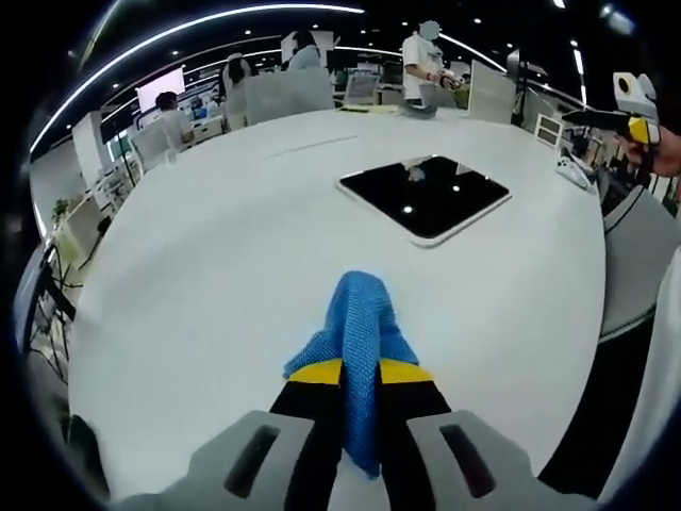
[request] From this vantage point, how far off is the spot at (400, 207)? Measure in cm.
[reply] 24.1 cm
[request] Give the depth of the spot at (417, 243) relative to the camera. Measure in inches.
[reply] 8.0 in
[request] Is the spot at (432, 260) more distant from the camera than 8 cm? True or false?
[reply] true
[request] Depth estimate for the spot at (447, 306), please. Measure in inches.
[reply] 6.2 in
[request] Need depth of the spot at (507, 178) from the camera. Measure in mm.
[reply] 336 mm
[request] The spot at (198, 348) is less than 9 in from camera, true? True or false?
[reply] true
